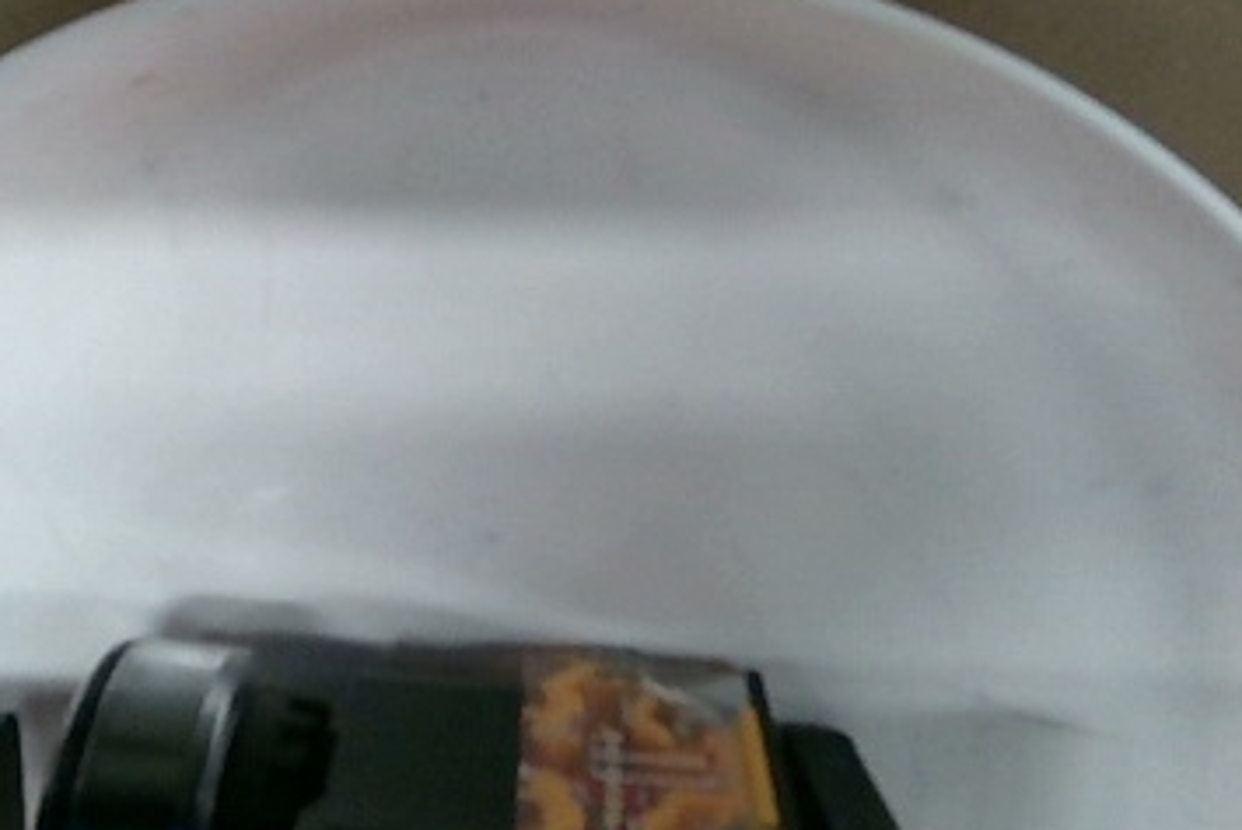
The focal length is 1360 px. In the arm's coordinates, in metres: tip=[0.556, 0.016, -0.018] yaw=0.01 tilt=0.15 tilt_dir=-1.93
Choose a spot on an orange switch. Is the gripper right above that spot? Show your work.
Orange switch: at (526, 828)
Where the gripper would land: (409, 761)
Offset right in the picture ≈ 0.015 m
Offset up in the picture ≈ 0.023 m, after correcting for the viewing angle (in raw pixels, the point is below the landing spot)
Picture right, in the arm's axes = (cos(yaw), sin(yaw)) = (cos(0.01), sin(0.01)) = (1.000, 0.010)
Picture up, in the arm's axes = (-sin(yaw), cos(yaw)) = (-0.010, 1.000)
Move = offset right · picture right + offset up · picture up = 0.015 · (1.000, 0.010) + 0.023 · (-0.010, 1.000) = (0.015, 0.023) m
New position = tip + move = (0.556, 0.016) + (0.015, 0.023) = (0.571, 0.039) m
Length of the move = √(0.015² + 0.023²) = 0.027 m
Lined up (within 0.02 m)? 0.027 ≥ 0.02, so no
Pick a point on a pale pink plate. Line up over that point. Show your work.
Pale pink plate: at (526, 229)
Where the gripper would land: (409, 761)
Offset right in the picture ≈ 0.015 m
Offset up in the picture ≈ 0.070 m
Picture right, in the arm's axes = (cos(yaw), sin(yaw)) = (cos(0.01), sin(0.01)) = (1.000, 0.010)
Picture up, in the arm's axes = (-sin(yaw), cos(yaw)) = (-0.010, 1.000)
Move = offset right · picture right + offset up · picture up = 0.015 · (1.000, 0.010) + 0.070 · (-0.010, 1.000) = (0.014, 0.070) m
New position = tip + move = (0.556, 0.016) + (0.014, 0.070) = (0.570, 0.086) m
Length of the move = √(0.014² + 0.070²) = 0.071 m
Lined up before moving (within 0.02 m)? 0.071 ≥ 0.02, so no
